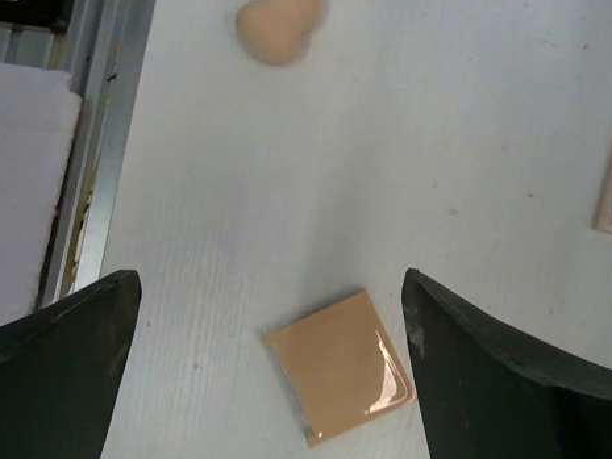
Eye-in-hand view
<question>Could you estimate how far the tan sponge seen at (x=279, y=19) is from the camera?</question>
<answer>11.3 inches</answer>
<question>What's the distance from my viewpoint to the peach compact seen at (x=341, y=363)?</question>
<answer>11.5 inches</answer>
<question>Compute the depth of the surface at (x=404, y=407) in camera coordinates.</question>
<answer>11.6 inches</answer>
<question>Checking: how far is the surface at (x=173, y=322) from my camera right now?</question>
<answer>12.0 inches</answer>
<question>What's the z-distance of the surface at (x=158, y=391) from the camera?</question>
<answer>11.9 inches</answer>
